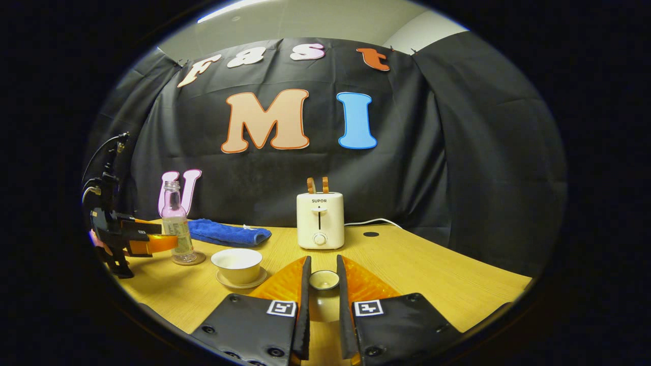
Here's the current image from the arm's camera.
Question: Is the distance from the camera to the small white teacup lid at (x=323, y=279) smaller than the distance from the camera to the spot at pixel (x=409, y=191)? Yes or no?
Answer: yes

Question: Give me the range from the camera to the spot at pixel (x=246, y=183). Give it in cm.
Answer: It's roughly 67.1 cm from the lens.

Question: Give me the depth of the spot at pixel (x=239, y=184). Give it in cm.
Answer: Estimated at 66.9 cm.

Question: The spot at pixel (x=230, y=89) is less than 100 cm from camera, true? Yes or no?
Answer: yes

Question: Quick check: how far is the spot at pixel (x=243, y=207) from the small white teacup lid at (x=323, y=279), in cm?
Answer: My estimate is 68.7 cm.

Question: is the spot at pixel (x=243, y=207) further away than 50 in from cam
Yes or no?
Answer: no

